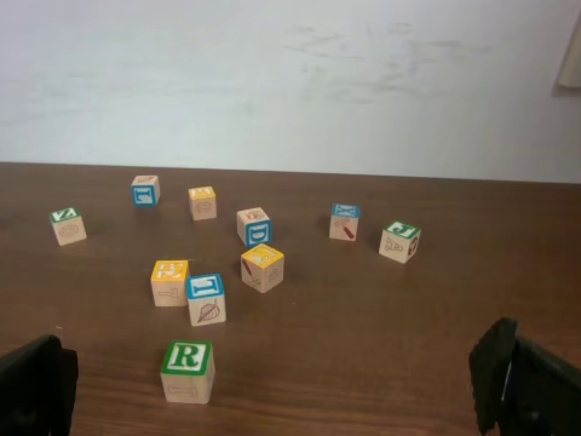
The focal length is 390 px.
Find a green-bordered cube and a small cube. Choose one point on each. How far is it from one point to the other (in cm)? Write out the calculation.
Green-bordered cube: pixel (64, 218), depth ≈ 44.1 cm
Small cube: pixel (401, 235), depth ≈ 40.7 cm
Difference in the image plane ≈ 36.7 cm
Depth difference = 44.1 − 40.7 = 3.4 cm
Total distance = √(difference in the image plane² + depth difference²) = √(36.7² + 3.4²) = 36.9 cm
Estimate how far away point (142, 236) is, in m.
0.461
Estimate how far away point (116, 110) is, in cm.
60.8
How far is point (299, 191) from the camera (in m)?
0.562
